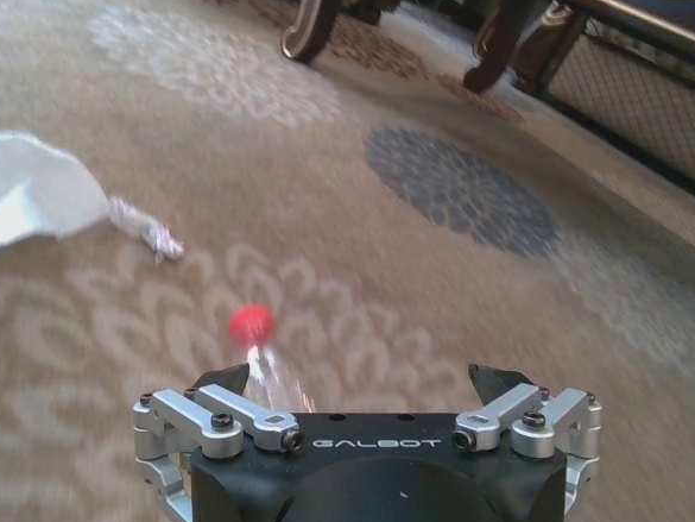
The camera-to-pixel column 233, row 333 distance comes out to 36.7 cm.
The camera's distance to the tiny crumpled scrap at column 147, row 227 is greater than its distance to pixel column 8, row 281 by 8.0 cm.
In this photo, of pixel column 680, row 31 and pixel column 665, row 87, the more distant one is pixel column 665, row 87.
